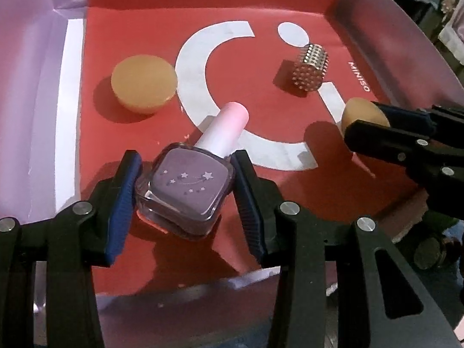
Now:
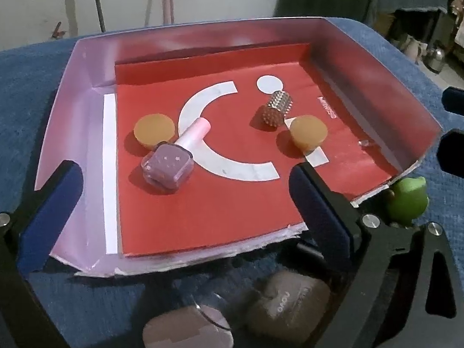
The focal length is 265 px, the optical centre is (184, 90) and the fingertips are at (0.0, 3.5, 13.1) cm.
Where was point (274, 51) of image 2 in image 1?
out of view
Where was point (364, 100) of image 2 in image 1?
[389, 73]
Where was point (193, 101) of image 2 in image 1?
[197, 40]
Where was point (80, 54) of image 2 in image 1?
out of view
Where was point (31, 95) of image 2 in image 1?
out of view
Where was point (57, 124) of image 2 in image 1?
out of view
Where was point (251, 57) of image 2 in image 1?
out of view
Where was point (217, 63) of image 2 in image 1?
out of view
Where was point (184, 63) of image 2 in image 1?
out of view
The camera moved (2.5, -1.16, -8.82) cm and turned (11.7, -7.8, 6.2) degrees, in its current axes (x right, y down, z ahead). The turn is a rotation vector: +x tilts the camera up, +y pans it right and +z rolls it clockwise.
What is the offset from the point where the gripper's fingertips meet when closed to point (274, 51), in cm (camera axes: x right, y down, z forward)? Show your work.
Match in image 1: out of view, so can't triangulate
Depth: about 32.5 cm
Right of the camera: about 11.7 cm
Down from the camera: about -5.0 cm
Offset = (right, down, depth) - fingertips = (11.7, -5.0, 32.5) - (0.0, 3.5, 13.1) = (11.7, -8.5, 19.4) cm
Is that point where the fingertips would close? no
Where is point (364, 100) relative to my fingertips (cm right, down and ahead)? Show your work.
Match in image 1: (389, 73)
Lens distortion: too large to triangulate
Depth: about 25.8 cm
Right of the camera: about 21.2 cm
Down from the camera: about 1.1 cm
Offset = (right, down, depth) - fingertips = (21.2, 1.1, 25.8) - (0.0, 3.5, 13.1) = (21.2, -2.4, 12.7) cm
Is that point where the fingertips would close? no
